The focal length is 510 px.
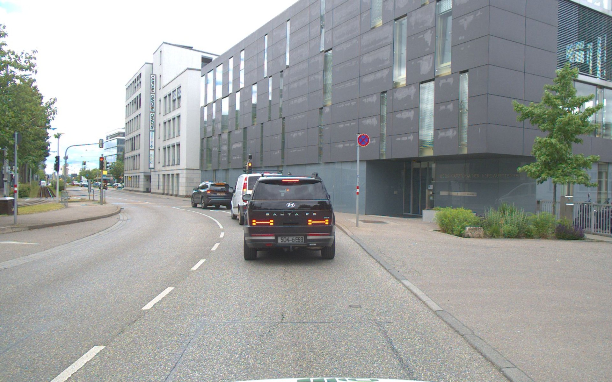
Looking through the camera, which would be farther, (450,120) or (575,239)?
(450,120)

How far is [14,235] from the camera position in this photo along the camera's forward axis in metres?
15.6

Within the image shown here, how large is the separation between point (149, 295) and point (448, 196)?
20572 mm

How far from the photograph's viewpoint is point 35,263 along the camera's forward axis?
1068 cm

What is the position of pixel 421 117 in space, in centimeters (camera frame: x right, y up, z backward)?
(495, 299, -2305)

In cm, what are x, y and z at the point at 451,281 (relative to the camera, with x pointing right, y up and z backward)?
(222, -141, -814)

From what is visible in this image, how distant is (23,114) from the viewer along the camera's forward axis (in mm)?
17782

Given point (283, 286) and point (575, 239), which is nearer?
point (283, 286)

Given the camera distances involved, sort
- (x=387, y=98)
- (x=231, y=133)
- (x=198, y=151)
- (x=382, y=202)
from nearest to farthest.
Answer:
(x=387, y=98)
(x=382, y=202)
(x=231, y=133)
(x=198, y=151)

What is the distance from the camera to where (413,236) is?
602 inches

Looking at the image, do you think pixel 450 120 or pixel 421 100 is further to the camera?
pixel 421 100

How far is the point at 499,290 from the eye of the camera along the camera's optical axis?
24.5ft

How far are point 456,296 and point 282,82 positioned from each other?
102 ft

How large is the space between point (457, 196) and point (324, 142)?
9072 mm

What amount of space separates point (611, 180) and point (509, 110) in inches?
340

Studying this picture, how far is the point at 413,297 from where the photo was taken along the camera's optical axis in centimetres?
720

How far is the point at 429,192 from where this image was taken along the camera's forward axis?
25581 mm

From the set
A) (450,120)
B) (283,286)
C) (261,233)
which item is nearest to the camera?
(283,286)

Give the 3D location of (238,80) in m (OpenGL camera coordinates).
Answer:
(-6.28, 8.90, -44.74)

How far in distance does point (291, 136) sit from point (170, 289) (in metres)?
27.7

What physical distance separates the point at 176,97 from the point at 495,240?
5737 cm

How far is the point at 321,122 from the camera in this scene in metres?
31.7

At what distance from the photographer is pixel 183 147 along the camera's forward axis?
62.5 m
